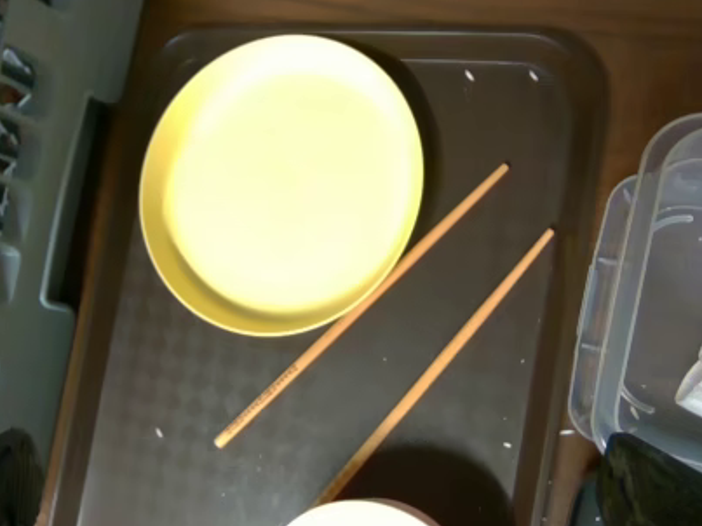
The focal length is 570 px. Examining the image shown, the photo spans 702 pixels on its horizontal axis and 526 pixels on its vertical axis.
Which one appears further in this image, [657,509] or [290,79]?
[290,79]

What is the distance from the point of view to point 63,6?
34.9 cm

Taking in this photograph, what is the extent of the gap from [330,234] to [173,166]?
11.9 centimetres

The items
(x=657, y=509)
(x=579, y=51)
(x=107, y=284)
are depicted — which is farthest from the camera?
(x=107, y=284)

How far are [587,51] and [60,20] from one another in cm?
31.7

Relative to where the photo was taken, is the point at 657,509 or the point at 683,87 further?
the point at 683,87

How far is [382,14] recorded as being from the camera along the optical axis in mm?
357

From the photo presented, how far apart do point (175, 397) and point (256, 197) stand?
0.464ft

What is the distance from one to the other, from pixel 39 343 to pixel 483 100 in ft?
1.059

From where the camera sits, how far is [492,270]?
1.046ft

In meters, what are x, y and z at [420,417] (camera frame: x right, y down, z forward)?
(0.039, 0.087, 0.320)

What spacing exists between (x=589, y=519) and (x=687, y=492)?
248 millimetres

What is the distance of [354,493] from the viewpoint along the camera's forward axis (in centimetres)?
32.4

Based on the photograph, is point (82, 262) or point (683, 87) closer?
point (683, 87)

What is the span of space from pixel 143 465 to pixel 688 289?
0.334m

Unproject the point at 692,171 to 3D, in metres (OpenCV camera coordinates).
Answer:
(0.153, -0.041, 0.265)

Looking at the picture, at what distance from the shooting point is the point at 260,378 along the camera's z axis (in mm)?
348

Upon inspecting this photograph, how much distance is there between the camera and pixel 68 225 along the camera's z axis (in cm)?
38.1

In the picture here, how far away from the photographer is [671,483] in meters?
0.080

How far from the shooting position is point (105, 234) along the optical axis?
39.1 cm

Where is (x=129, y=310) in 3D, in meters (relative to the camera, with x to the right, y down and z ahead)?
(-0.152, 0.033, 0.379)

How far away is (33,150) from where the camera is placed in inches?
13.63

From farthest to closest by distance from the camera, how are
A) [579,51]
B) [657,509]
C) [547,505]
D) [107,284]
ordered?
[107,284], [579,51], [547,505], [657,509]
